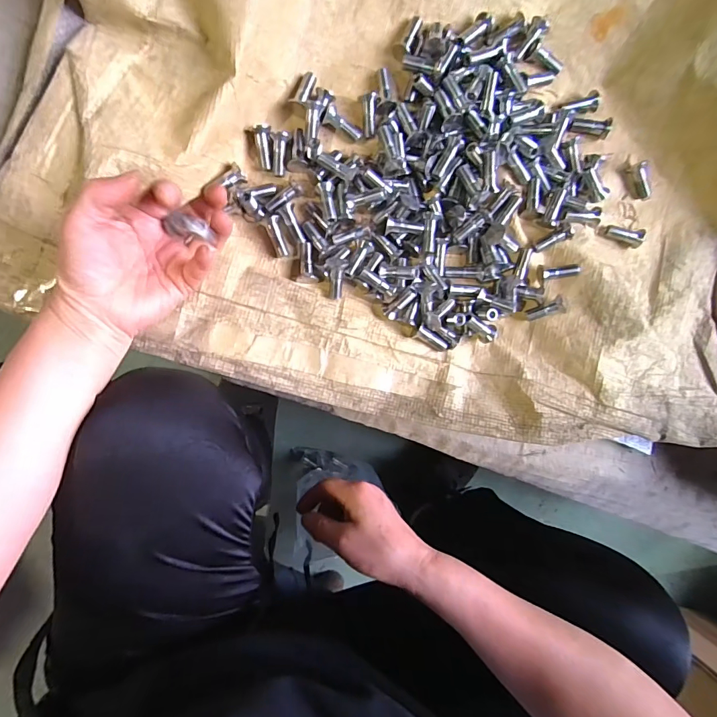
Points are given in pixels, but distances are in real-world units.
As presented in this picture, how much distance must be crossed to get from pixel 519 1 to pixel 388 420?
413mm

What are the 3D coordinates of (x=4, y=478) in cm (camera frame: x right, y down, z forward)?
(-21.0, 7.1, 24.5)

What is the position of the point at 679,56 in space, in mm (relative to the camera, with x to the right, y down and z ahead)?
(295, -277, 379)

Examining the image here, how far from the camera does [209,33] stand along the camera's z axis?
1.067 ft

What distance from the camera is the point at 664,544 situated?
2.582 ft

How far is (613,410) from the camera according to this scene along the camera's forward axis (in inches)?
14.52

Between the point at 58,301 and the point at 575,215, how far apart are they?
0.44m

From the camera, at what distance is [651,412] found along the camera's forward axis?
38.5cm

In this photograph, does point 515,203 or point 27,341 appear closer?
point 27,341

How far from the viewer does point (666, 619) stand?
0.33 metres

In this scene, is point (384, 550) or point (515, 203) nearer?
point (384, 550)

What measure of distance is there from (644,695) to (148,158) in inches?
20.54

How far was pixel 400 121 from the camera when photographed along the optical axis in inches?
14.79

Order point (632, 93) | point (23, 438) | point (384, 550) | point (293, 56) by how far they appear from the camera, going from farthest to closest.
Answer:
1. point (632, 93)
2. point (293, 56)
3. point (384, 550)
4. point (23, 438)

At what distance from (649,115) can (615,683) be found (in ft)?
1.60

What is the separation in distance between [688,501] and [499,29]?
527 millimetres

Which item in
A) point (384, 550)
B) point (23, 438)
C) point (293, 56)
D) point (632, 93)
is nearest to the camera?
point (23, 438)

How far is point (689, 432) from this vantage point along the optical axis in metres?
0.39

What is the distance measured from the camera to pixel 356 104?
1.246 feet

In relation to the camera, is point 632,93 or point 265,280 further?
point 632,93

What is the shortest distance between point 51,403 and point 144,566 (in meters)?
0.13

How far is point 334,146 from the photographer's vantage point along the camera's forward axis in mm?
382

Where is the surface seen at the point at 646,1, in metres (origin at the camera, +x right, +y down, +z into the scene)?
(0.266, -0.330, 0.381)
